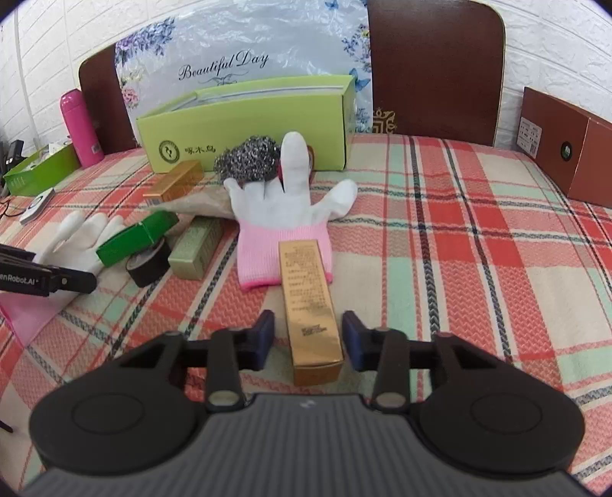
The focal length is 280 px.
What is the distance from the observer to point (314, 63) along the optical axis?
0.359 meters

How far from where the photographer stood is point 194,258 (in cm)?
19.1

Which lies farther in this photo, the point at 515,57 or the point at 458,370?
the point at 515,57

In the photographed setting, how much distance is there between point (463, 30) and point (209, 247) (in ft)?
1.428

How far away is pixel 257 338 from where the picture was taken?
3.83 inches

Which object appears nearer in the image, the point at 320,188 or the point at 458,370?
the point at 458,370

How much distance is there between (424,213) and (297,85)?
280 mm

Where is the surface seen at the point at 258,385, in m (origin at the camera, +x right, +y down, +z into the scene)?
(-0.026, 0.074, 0.139)

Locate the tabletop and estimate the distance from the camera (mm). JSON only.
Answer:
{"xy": [459, 248], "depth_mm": 205}

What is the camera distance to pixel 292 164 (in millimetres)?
253

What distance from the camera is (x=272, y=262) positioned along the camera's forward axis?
0.192m

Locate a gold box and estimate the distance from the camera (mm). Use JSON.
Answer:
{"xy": [310, 306], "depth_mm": 132}

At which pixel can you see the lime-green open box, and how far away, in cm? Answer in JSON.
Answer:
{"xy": [245, 118], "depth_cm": 28.0}

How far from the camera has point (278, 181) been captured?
0.897 ft

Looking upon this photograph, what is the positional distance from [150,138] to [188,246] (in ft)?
0.739

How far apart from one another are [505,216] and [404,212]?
109mm

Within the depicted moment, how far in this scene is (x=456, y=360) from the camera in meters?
0.068

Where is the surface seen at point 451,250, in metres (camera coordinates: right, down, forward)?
(0.114, 0.003, 0.204)

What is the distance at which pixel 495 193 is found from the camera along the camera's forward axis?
0.256m

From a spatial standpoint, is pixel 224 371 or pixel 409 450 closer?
pixel 409 450
